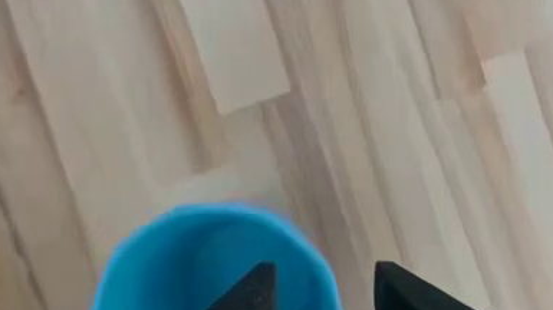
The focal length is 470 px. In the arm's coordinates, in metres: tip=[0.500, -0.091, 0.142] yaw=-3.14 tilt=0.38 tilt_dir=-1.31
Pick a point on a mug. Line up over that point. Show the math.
Mug: pixel (208, 246)
Going straight down, the gripper lands at: (336, 237)
Offset right in the picture ≈ -0.068 m
Offset up in the picture ≈ -0.005 m
Picture right, in the arm's axes = (cos(yaw), sin(yaw)) = (cos(-3.14), sin(-3.14)) = (-1.000, -0.002)
Picture up, in the arm's axes = (-sin(yaw), cos(yaw)) = (0.002, -1.000)
Move = offset right × picture right + offset up × picture up = -0.068 × (-1.000, -0.002) + (-0.005) × (0.002, -1.000) = (0.068, 0.005) m
Target = tip + move = (0.500, -0.091) + (0.068, 0.005) = (0.568, -0.086) m
Length of the move = √(0.068² + 0.005²) = 0.068 m
Lined up before the move (within 0.02 m)? 0.068 ≥ 0.02, so no
